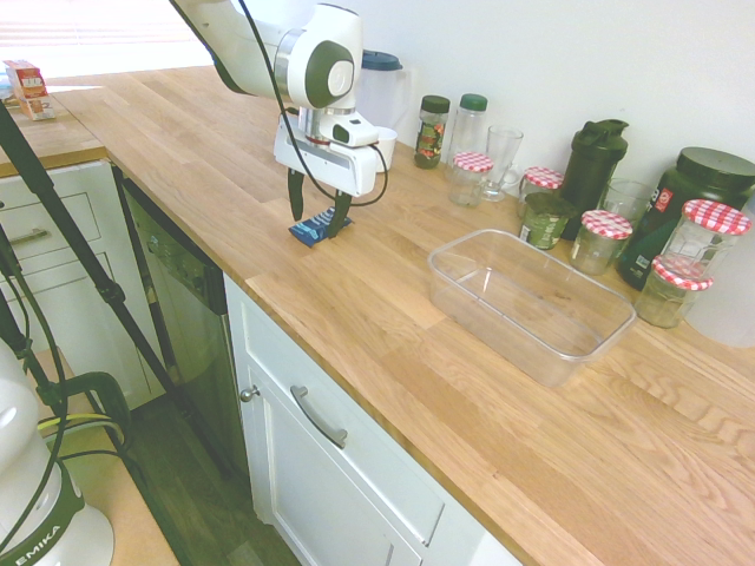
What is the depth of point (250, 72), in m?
0.60
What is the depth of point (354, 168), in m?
0.71
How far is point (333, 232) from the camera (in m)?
0.81
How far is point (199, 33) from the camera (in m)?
0.55
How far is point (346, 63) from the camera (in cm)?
61.4
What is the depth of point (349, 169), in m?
0.72
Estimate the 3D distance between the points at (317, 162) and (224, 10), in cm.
25.8
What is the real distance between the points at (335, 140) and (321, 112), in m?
0.04
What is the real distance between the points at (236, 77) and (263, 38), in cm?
6.4
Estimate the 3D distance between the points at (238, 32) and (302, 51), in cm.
9.2
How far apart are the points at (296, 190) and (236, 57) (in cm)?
25.9
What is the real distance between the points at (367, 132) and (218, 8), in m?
0.26
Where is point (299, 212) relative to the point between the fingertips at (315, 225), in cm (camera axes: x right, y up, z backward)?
-3.2, 2.5, -0.9
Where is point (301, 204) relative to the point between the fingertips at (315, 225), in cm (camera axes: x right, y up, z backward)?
-2.6, 3.9, -0.4
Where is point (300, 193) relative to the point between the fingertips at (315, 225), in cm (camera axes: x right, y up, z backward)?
-2.6, 5.6, 1.1
